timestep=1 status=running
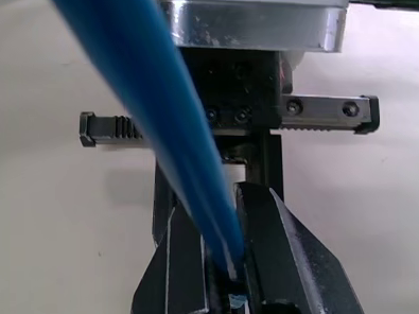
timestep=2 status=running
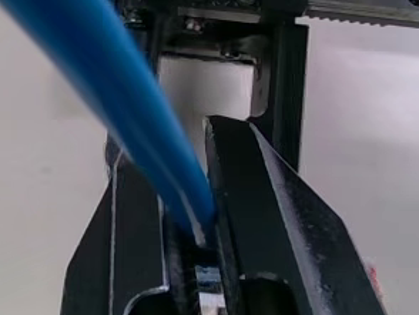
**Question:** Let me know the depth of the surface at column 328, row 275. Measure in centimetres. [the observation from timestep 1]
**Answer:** 6.6 cm

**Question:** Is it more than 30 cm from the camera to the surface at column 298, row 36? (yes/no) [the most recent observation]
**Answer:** no

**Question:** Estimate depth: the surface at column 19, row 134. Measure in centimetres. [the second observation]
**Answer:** 16.3 cm

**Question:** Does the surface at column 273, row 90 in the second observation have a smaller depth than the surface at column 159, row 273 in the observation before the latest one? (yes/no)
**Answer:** no

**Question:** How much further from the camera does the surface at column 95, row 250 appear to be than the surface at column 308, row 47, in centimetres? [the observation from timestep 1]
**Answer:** 7.5 cm

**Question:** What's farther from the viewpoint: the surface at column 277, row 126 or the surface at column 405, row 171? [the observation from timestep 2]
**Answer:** the surface at column 405, row 171

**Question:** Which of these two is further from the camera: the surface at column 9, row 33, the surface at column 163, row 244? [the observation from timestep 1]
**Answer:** the surface at column 9, row 33

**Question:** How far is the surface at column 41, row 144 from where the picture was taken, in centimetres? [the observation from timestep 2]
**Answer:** 16.3 cm

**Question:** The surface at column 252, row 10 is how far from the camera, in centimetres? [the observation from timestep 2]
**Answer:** 11.6 cm

